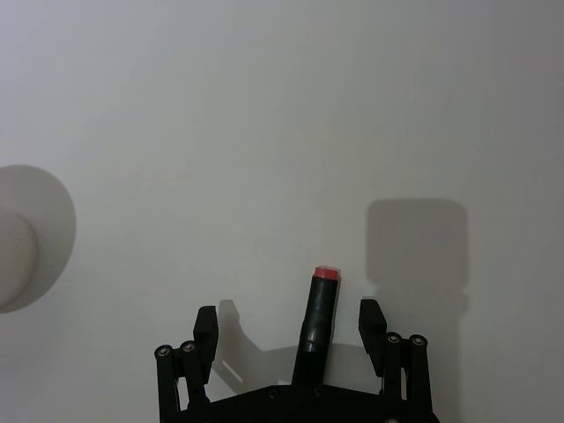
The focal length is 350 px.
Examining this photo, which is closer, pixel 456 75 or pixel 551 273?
pixel 551 273

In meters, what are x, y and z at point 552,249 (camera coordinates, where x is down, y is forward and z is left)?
(0.020, 0.183, -0.145)

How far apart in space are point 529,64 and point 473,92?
1.46 inches

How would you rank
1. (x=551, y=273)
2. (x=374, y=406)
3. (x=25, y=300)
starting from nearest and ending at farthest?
(x=374, y=406)
(x=551, y=273)
(x=25, y=300)

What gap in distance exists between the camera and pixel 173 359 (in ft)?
0.45

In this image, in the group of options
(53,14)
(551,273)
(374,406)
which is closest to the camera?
(374,406)

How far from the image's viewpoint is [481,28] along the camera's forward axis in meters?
0.21

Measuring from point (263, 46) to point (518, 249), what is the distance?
19.4 cm

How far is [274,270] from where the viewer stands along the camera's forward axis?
0.644 ft

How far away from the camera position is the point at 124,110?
0.23 m

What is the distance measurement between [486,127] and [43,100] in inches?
11.30

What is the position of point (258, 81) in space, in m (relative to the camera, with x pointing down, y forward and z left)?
(-0.084, 0.222, 0.014)

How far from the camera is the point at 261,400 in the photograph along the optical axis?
113 mm

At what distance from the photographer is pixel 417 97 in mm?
209

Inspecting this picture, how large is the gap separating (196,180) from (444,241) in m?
0.15

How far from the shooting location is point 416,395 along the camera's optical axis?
0.12 meters

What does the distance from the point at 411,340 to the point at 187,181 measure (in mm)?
150

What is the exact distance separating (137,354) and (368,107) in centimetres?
19.8

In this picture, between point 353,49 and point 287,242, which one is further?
point 353,49

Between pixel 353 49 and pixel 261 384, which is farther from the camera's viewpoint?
pixel 353 49

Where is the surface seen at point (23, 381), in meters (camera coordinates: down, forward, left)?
(0.098, 0.198, 0.148)

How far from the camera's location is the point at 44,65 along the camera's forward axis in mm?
243

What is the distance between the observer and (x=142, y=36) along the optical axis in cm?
23.8
